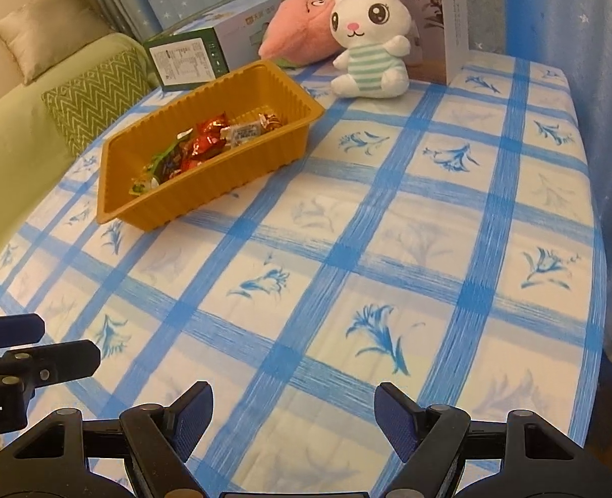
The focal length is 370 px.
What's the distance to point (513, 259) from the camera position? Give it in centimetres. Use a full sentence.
Point (513, 259) lies at roughly 29.8 cm from the camera.

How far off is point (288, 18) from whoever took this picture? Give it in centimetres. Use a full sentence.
Looking through the camera, point (288, 18) is about 56.5 cm away.

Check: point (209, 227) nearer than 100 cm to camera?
yep

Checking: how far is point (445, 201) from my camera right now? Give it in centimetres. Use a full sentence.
In camera coordinates, point (445, 201) has a depth of 35.6 cm.

